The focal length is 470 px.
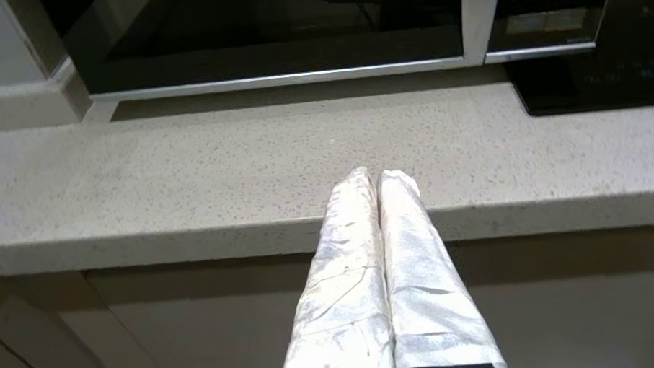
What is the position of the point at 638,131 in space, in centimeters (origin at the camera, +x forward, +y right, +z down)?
(38.9, 25.8, -4.3)

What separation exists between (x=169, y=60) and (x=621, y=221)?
0.41 metres

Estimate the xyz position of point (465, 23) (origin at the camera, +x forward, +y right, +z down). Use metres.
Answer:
(0.410, 0.119, -0.137)

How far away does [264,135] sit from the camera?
17.81 inches

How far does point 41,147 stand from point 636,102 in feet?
1.88

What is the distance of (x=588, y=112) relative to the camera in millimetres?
416

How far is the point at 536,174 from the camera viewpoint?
36.6 cm

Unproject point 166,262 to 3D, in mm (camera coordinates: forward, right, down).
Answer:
(397, -137, 67)

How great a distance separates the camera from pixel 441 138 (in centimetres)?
41.4

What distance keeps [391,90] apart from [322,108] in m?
0.07

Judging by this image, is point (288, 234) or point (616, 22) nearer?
point (288, 234)

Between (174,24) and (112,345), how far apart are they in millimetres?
369

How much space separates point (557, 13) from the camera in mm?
411

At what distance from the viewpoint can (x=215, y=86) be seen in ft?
1.52

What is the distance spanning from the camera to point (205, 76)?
45.7 centimetres

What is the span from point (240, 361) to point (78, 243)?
24.2 centimetres

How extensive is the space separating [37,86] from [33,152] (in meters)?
0.07

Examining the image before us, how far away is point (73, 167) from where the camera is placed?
0.46m

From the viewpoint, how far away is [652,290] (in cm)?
43.5

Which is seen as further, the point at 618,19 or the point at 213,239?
the point at 618,19
